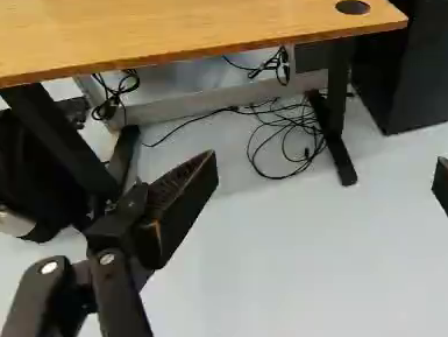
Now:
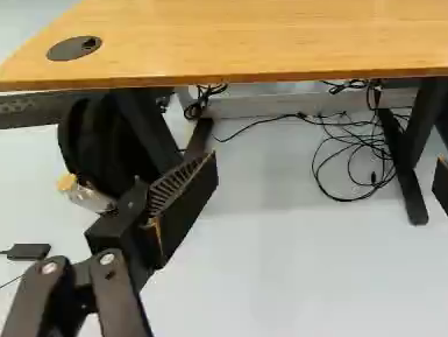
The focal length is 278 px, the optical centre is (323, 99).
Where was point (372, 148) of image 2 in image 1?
[304, 127]
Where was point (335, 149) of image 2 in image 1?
[269, 134]
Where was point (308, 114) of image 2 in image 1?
[240, 106]
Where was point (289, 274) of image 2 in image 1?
[232, 254]
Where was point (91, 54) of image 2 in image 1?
out of view
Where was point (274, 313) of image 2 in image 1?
[220, 291]
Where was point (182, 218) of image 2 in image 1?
on the gripper
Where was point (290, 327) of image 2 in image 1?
[237, 299]
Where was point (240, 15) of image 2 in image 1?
[134, 9]
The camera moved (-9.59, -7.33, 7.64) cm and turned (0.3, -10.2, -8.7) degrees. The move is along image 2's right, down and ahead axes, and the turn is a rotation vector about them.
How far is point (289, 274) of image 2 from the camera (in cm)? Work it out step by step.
Match in image 1: (232, 254)
Lens distortion: small
Corrected for the turn = (232, 254) rotated by (-0.3, 10.2, 8.7) degrees = (263, 237)
Parallax in y = 237 − 274 = -37 px
Pixels from centre = 237 − 99 = 138 px
Depth = (focal length × move down − pixels from centre × move ahead) ÷ parallax = (278 × (-7.33) − 138 × 7.64) ÷ (-37) = (-2037.74 − 1054.32) ÷ (-37) = -3092.06 ÷ (-37) = 83.6 cm
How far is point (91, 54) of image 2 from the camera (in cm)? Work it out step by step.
Match in image 1: out of view, so can't triangulate
Depth ≈ 51.3 cm
